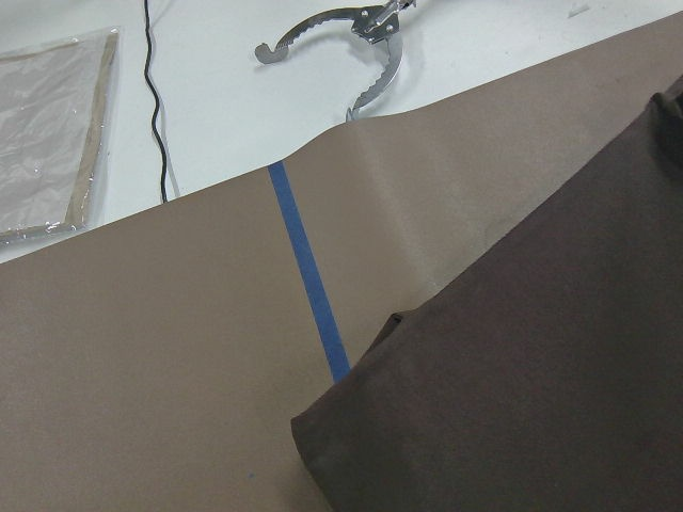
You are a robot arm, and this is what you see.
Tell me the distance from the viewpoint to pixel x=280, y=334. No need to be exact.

0.27 meters

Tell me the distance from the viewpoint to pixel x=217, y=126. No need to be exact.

0.49 meters

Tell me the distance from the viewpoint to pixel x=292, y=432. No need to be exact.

0.24 meters

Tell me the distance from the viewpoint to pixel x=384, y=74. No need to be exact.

0.46 meters

